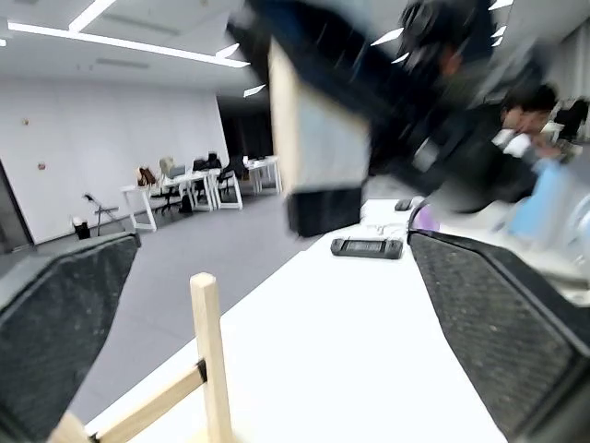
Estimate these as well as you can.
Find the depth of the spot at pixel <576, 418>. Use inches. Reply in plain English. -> The spot at pixel <576, 418> lies at roughly 2.0 in from the camera.
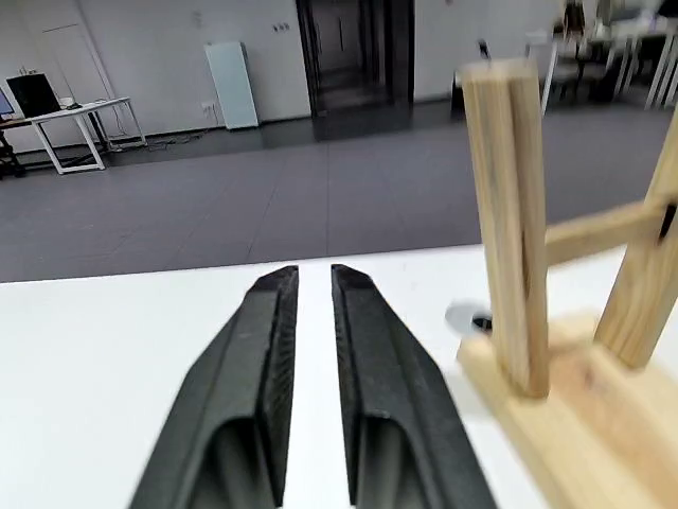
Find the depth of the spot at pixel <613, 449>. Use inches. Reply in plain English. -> The spot at pixel <613, 449> lies at roughly 8.4 in from the camera.
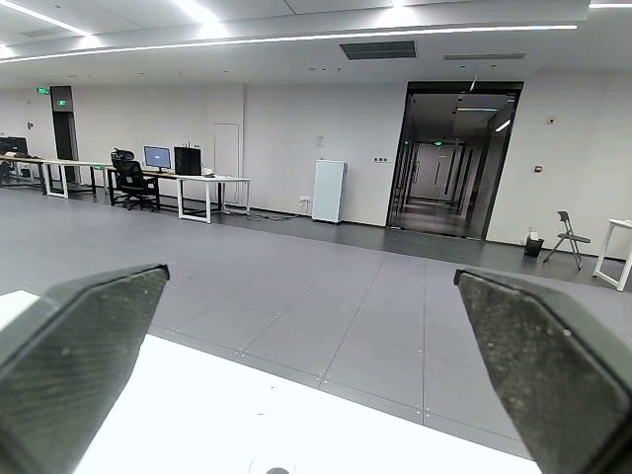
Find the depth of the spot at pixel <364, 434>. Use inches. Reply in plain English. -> The spot at pixel <364, 434> lies at roughly 14.3 in from the camera.
